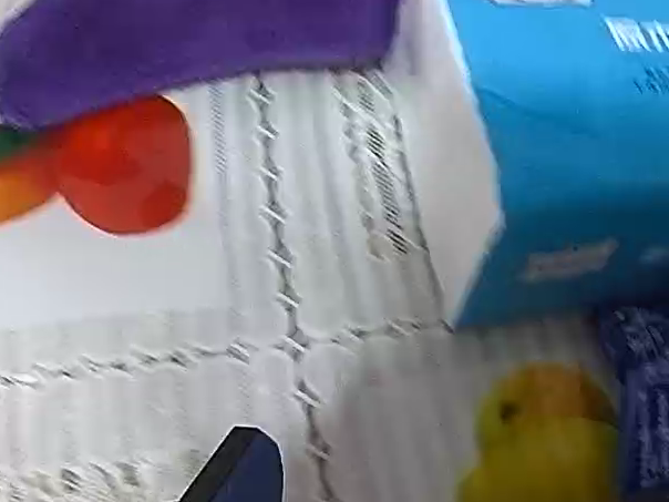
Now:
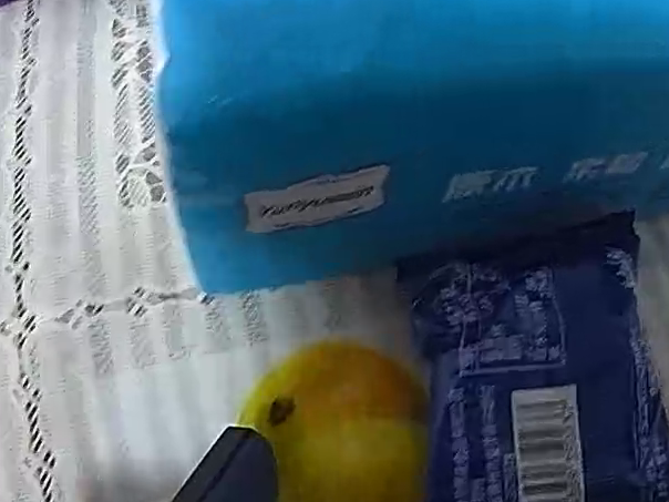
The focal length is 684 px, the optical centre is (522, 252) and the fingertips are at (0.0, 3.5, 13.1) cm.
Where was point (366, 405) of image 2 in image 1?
[568, 407]
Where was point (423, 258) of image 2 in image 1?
[607, 304]
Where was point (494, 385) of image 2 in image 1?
[666, 391]
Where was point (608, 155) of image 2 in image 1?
out of view
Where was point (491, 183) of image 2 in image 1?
[667, 253]
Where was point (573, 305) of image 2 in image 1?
out of view
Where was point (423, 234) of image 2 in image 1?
[604, 287]
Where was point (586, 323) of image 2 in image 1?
out of view
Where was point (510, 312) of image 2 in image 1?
out of view
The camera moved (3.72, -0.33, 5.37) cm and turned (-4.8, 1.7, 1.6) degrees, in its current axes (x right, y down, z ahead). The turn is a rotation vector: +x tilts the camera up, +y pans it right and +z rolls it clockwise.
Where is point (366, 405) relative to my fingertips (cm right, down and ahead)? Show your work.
Same point in image 1: (568, 407)
Lens distortion: small
With the camera's turn undone = (568, 407) rotated by (4.8, -1.7, -1.6) degrees = (551, 347)
Shift in x = 551 - 366 = 185 px
Pixels from centre = 551 - 522 = 29 px
Depth = (focal length * move right - pixels from centre * move ahead) / shift = (684 * 3.72 - 29 * 5.37) / 185 = (2544.48 - 155.73) / 185 = 2388.75 / 185 = 12.9 cm
Right of the camera: about -3.1 cm
Down from the camera: about 3.0 cm
From the fingertips = (right, down, depth) - fingertips = (-3.1, 3.0, 12.9) - (0.0, 3.5, 13.1) = (-3.1, -0.5, -0.2) cm
If I closed now, would that point be between the fingertips? maybe
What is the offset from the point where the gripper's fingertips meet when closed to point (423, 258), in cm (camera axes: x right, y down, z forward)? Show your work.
Same point in image 1: (607, 304)
Lens distortion: small
With the camera's turn undone = (607, 304) rotated by (4.8, -1.7, -1.6) degrees = (587, 244)
Shift in x = 587 - 423 = 164 px
Pixels from centre = 587 - 522 = 65 px
Depth = (focal length * move right - pixels from centre * move ahead) / shift = (684 * 3.72 - 65 * 5.37) / 164 = (2544.48 - 349.05) / 164 = 2195.43 / 164 = 13.4 cm
Right of the camera = (x - centre x) * depth / focal length = (423 - 522) * 13.4 / 684 = -1.9 cm
Down from the camera = (y - centre y) * depth / focal length = (258 - 252) * 13.4 / 684 = 0.1 cm
From the fingertips = (right, down, depth) - fingertips = (-1.9, 0.1, 13.4) - (0.0, 3.5, 13.1) = (-1.9, -3.4, 0.3) cm
If I closed now, would that point be between the fingertips? no
